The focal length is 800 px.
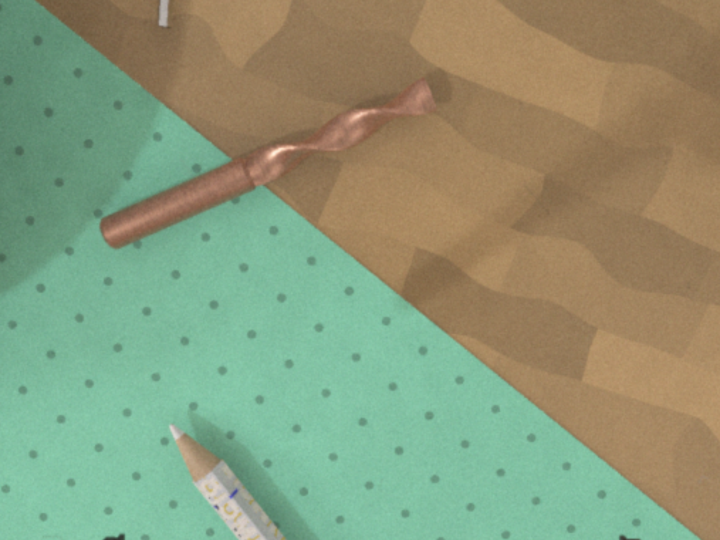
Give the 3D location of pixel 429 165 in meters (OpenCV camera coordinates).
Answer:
(0.017, -0.026, 0.201)

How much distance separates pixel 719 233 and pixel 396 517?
0.111 metres

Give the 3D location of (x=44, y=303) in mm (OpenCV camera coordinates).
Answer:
(-81, 9, 205)

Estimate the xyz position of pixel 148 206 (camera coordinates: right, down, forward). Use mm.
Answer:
(-51, -15, 194)

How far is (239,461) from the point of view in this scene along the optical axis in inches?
8.31

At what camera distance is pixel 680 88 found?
0.198m

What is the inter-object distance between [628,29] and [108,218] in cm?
13.5

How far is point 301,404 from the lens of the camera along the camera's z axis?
20.9cm

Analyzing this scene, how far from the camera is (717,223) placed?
0.666ft

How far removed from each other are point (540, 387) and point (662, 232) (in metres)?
0.050

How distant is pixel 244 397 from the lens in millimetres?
209

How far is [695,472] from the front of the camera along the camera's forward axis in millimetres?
212

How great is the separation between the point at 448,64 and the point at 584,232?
0.054 m

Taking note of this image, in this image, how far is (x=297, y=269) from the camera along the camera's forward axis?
0.204 m

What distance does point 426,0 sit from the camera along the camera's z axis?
19.6 cm

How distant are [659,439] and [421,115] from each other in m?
0.105

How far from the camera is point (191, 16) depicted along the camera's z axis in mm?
196
